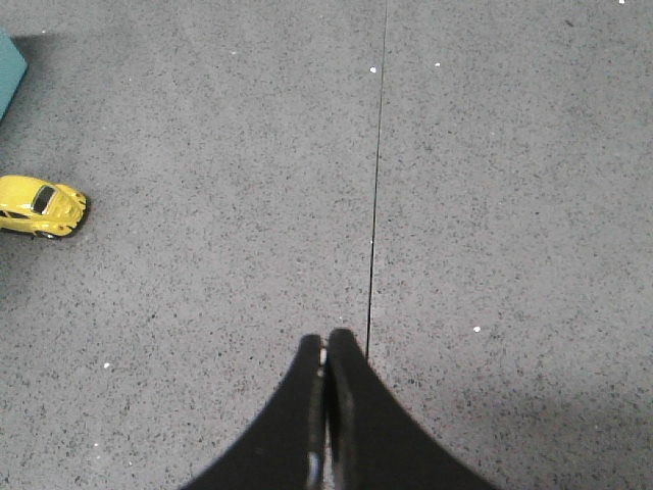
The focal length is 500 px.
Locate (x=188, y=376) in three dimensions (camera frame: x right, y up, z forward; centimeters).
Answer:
(-10.1, -10.1, 35.7)

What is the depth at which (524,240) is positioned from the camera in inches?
14.18

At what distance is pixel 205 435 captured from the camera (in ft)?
1.10

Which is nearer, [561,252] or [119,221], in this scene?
[561,252]

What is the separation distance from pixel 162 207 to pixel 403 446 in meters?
0.40

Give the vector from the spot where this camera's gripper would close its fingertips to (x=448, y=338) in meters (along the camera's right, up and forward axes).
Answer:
(0.079, -0.038, 0.219)

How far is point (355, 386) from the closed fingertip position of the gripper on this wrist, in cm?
3.0

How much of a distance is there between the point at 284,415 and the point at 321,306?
11.26 inches

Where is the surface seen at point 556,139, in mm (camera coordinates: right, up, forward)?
(178, 75, 397)

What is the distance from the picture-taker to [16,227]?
42.7 cm

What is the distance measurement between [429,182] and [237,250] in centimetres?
16.3

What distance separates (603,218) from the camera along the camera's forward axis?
0.36 metres

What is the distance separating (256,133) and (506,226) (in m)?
0.23

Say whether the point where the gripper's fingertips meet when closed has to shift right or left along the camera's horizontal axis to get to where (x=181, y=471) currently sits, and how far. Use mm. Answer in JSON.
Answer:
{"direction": "left", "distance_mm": 97}

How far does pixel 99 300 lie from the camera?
403mm

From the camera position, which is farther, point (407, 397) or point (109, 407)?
point (109, 407)

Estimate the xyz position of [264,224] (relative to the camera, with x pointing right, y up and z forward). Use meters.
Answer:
(-0.054, 0.008, 0.409)

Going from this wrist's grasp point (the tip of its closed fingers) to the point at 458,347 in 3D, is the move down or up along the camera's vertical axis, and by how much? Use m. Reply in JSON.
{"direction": "down", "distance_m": 0.043}

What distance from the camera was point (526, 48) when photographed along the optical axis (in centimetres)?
45.0

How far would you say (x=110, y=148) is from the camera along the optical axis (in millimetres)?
486

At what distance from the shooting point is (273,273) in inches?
15.17

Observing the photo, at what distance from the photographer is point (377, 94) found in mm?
457

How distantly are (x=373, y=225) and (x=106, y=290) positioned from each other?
22.2cm

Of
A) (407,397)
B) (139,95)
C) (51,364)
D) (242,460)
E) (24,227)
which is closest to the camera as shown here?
(242,460)

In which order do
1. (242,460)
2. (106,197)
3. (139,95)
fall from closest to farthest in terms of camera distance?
(242,460)
(106,197)
(139,95)

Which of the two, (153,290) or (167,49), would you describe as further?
(167,49)

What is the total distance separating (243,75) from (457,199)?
0.839ft
